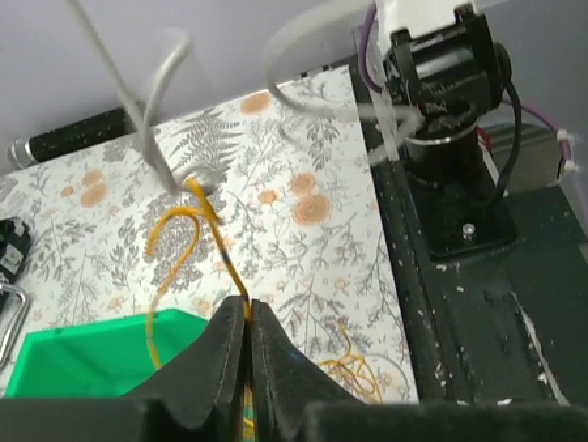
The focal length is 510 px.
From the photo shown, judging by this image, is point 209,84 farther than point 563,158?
Yes

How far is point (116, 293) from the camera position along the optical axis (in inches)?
20.37

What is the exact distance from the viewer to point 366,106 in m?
0.591

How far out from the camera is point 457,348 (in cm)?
38.3

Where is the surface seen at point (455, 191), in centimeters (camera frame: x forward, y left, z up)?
(46.5, -14.1, 2.5)

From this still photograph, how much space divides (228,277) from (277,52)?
0.351m

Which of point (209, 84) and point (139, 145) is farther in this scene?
point (209, 84)

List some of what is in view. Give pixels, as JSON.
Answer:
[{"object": "yellow-orange cable", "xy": [194, 217]}, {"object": "blurred white cable", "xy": [147, 114]}]

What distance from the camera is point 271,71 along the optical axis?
71.0 centimetres

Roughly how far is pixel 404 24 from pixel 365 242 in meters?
0.184

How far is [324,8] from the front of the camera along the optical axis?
2.178ft

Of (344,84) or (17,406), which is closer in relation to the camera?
(17,406)

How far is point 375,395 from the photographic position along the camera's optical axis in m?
0.373

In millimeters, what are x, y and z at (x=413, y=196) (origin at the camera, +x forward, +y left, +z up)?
(479, -108, 21)

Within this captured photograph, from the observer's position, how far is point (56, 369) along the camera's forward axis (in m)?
0.413

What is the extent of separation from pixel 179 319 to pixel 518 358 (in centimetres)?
24.3

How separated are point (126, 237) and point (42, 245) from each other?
12.6 centimetres

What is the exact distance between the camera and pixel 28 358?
38.9 cm
